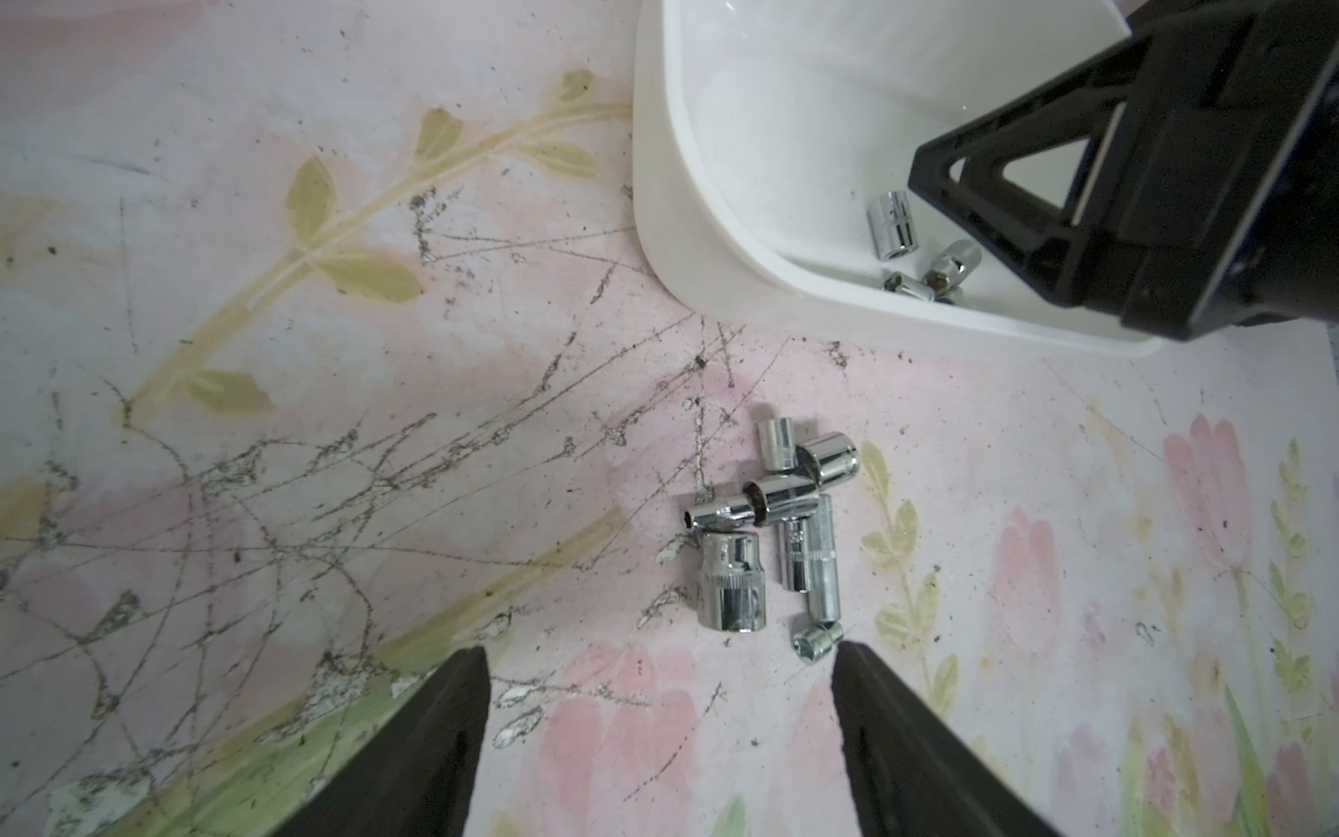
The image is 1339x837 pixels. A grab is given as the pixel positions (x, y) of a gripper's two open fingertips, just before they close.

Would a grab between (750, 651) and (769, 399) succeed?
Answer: No

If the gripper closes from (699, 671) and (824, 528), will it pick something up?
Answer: No

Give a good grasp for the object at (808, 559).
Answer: [[681, 478], [854, 488]]

